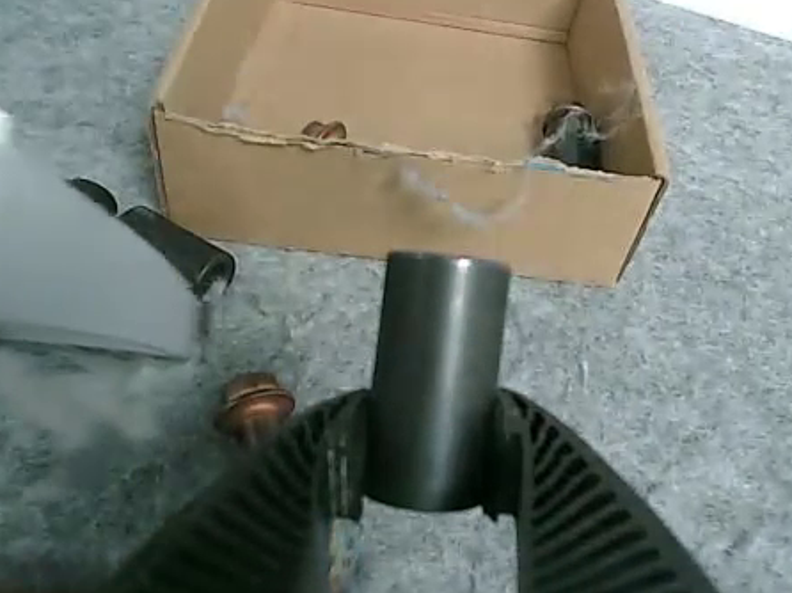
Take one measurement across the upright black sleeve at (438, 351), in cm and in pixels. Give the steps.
True size ≈ 3.8 cm
Endpoints: (420, 509), (450, 255)
Size in the image = √((450 - 420)² + (509 - 255)²) = 256 px
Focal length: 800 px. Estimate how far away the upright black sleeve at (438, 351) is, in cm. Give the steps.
Depth = focal length · true size / size in the image = 800 · 3.8 / 256 = 11.9 cm
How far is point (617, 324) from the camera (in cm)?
26.4
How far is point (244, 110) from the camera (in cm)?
30.4
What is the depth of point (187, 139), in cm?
22.8
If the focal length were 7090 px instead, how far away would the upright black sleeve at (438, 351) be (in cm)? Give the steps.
Depth = focal length · true size / size in the image = 7090 · 3.8 / 256 = 105.2 cm
